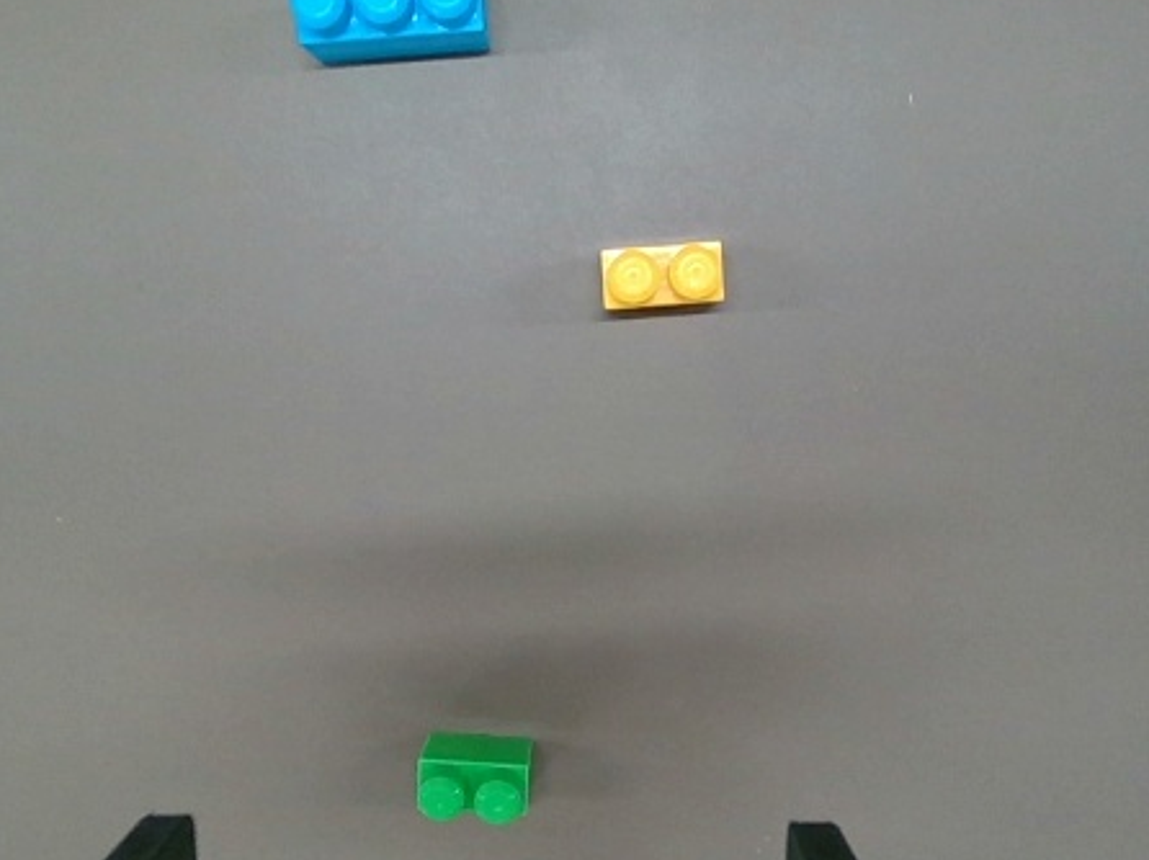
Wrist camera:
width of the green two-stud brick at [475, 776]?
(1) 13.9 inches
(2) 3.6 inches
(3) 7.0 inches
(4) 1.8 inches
4
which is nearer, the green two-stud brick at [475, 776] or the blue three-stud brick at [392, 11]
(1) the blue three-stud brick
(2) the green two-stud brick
1
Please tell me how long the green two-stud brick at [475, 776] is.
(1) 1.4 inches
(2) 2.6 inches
2
